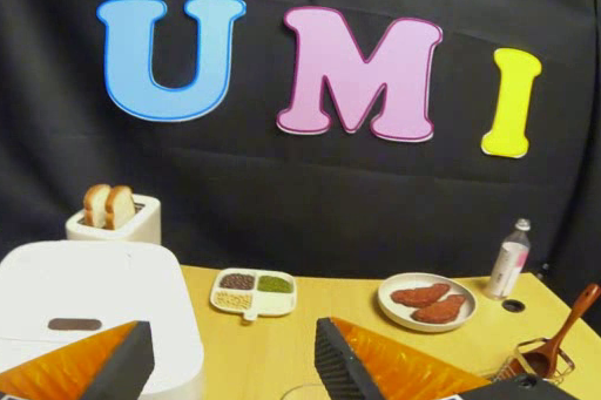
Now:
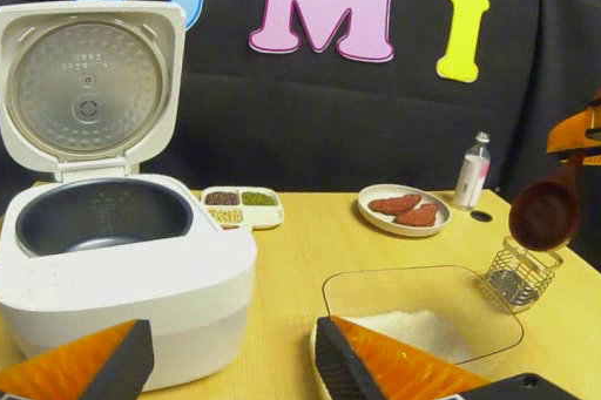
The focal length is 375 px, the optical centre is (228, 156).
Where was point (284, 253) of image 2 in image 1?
[285, 345]
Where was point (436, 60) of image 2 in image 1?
[481, 135]
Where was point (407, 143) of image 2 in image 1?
[448, 228]
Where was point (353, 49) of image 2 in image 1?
[389, 129]
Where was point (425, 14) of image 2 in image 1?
[469, 85]
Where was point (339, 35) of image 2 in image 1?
[373, 114]
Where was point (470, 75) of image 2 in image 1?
[519, 150]
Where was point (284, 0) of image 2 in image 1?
[314, 76]
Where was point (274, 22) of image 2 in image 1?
[303, 101]
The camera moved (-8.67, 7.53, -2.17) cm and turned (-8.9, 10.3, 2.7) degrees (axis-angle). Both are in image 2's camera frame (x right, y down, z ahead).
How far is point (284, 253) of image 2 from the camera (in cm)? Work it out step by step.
Same point in image 1: (285, 345)
Lens distortion: too large to triangulate
Depth ≈ 58.9 cm
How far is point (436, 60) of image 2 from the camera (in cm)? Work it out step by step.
Same point in image 1: (481, 135)
Lens distortion: too large to triangulate
Depth ≈ 79.8 cm
